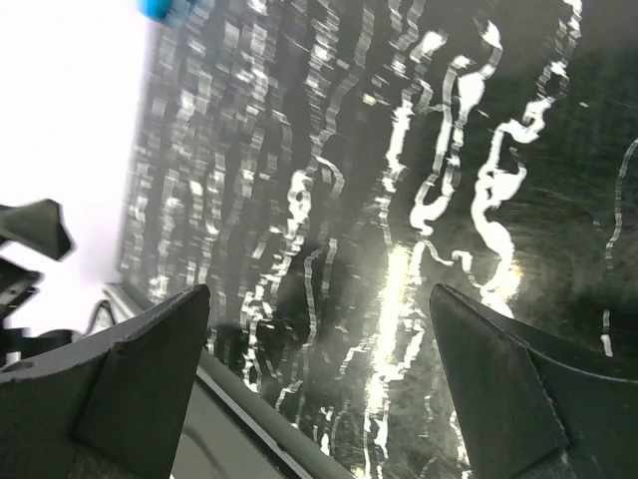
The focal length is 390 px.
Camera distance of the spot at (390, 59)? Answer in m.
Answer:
0.271 meters
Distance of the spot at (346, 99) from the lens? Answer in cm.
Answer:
30.0 centimeters
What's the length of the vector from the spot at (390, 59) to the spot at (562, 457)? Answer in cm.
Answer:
26.1 centimeters
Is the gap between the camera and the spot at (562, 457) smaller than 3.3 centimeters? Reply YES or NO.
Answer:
NO
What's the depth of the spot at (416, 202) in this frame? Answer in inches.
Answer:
9.6 inches
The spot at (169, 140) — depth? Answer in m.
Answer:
0.587 meters
